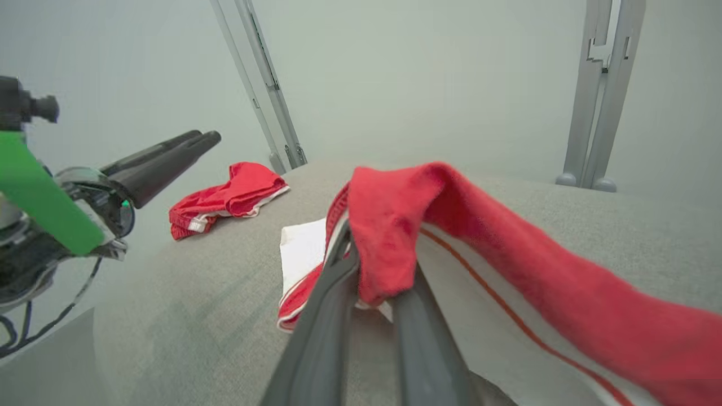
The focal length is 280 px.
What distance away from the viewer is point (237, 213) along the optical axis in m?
0.448

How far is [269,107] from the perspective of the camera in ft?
3.637

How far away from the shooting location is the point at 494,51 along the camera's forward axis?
567mm

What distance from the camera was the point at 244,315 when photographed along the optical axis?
0.282m

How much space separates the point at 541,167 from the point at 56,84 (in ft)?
3.921

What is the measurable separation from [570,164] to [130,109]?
1147 millimetres

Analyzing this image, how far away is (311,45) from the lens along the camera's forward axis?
87.2 cm

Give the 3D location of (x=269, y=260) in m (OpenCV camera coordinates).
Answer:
(-0.112, 0.072, 0.342)

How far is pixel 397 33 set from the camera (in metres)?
0.680

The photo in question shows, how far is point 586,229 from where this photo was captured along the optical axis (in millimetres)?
273

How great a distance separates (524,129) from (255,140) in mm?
912

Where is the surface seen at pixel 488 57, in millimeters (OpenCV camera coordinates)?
(267, -305, 582)

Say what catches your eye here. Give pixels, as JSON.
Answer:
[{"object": "red cloth", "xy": [507, 253]}]

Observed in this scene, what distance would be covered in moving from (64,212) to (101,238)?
0.082ft

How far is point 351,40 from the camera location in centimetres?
77.4

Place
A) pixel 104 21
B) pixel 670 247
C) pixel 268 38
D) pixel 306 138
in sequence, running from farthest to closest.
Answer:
pixel 306 138 → pixel 268 38 → pixel 104 21 → pixel 670 247

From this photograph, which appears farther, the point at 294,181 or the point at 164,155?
the point at 294,181

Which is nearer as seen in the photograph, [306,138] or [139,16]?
[139,16]
